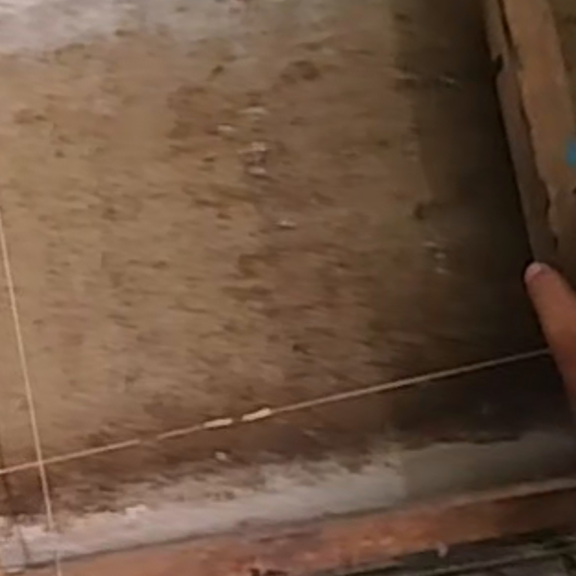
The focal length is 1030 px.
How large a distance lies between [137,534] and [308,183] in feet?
0.790

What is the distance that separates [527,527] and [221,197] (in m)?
0.258

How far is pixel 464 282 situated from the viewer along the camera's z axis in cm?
65.2

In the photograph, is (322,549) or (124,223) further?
(124,223)

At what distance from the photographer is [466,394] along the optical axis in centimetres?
64.5

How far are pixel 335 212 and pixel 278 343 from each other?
0.091 meters

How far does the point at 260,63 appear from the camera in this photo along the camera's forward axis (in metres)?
0.653

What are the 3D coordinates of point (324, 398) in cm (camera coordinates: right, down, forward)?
(2.1, 6.6, 63.6)

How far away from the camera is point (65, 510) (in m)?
0.620

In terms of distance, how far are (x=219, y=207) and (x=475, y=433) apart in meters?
0.207

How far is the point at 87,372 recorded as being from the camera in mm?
629

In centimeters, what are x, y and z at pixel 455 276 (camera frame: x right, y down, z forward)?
(10.2, -0.7, 65.4)

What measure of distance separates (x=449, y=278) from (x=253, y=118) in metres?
0.158

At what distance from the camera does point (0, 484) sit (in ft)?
2.032

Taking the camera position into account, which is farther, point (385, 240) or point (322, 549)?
point (385, 240)

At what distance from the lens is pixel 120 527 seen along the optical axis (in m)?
0.624

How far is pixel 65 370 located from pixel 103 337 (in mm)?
31

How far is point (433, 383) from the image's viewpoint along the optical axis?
2.106 feet

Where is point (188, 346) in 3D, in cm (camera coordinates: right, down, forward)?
(-6.1, 3.6, 63.5)

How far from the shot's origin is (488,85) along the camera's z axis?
25.62 inches
